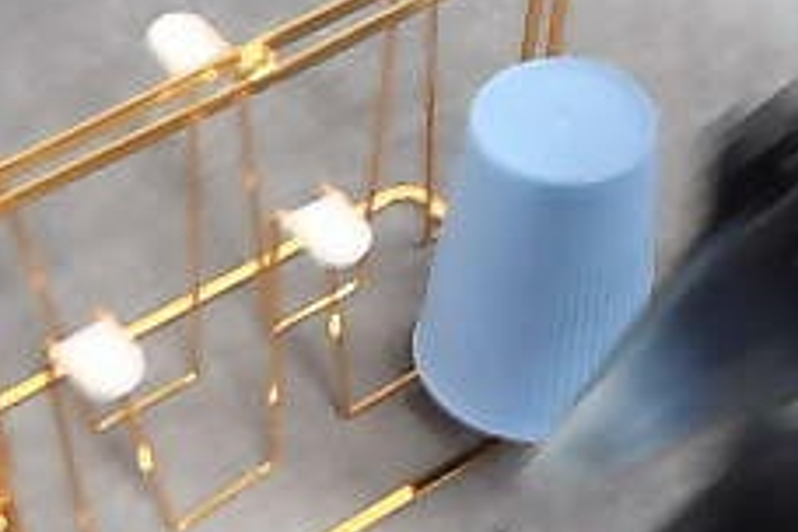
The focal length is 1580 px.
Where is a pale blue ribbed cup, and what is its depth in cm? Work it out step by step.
Position in the image: (544, 271)
Edges: (500, 436), (596, 60)
Size in the image = √((596 − 500)² + (436 − 60)²) = 388 px
Actual size ≈ 13.0 cm
Depth = focal length × actual size ÷ size in the image = 1580 × 13.0 ÷ 388 = 52.9 cm
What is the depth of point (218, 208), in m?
0.670
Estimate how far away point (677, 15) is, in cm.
72.8
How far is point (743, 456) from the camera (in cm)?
26.9
